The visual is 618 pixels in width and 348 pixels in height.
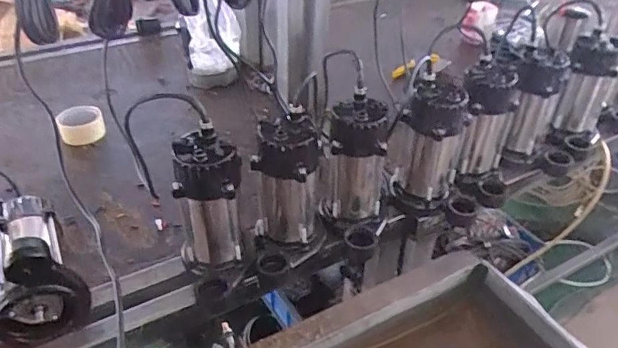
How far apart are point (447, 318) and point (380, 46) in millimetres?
630

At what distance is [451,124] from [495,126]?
147mm

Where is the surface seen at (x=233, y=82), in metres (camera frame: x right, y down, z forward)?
(-0.187, -0.225, 1.228)

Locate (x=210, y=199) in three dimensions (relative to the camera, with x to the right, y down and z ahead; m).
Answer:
(-0.134, 0.034, 0.677)

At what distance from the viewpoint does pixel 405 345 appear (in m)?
0.821

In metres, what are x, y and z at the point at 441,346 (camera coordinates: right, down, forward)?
(0.215, 0.281, 0.809)

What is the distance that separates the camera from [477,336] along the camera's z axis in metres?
0.800

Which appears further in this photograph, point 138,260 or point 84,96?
point 84,96

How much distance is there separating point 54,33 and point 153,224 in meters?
0.339

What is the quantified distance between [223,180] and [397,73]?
0.743m

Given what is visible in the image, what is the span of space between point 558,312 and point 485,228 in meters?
0.358

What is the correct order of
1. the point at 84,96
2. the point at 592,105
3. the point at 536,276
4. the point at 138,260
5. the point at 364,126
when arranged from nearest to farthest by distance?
the point at 364,126 < the point at 138,260 < the point at 592,105 < the point at 84,96 < the point at 536,276

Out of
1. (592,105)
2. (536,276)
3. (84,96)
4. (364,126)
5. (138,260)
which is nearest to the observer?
(364,126)

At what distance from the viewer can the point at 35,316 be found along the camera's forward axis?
0.673 metres

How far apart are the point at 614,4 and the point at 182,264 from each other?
1.280 metres

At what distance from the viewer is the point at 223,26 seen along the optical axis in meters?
1.107

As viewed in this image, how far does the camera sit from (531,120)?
0.961m

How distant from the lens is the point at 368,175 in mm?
800

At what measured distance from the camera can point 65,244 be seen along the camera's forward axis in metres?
0.803

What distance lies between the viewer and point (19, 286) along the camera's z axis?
636 mm

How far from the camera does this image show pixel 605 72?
966 mm

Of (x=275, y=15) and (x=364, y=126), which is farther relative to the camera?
(x=275, y=15)

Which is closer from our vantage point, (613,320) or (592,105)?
(592,105)
